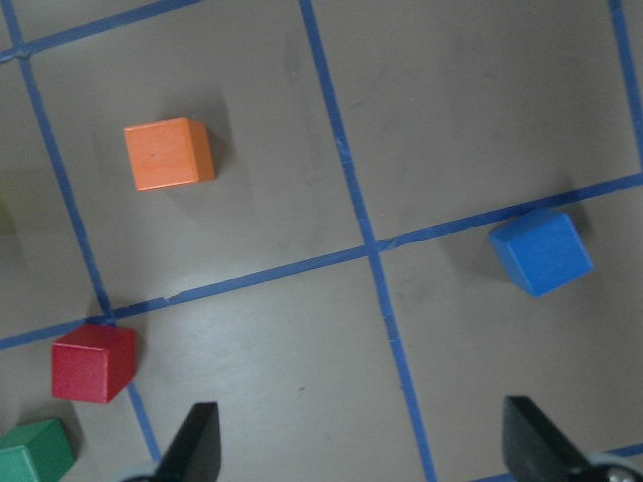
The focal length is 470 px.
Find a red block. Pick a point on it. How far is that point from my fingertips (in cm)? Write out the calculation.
Where the fingertips would meet: at (357, 409), depth ≈ 16.0 cm
Red block: at (94, 356), depth ≈ 37.8 cm
Forward = object depth - fingertip depth = 37.8 - 16.0 = 21.8 cm
Right of the fingertips ≈ -19.7 cm
Down from the fingertips ≈ 3.6 cm
Distance = sqrt(forward^2 + right^2 + down^2) = sqrt(21.8^2 + (-19.7)^2 + 3.6^2) = 29.6 cm
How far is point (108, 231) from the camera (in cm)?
41.4
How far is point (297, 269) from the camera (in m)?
0.411
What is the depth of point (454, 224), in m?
0.399
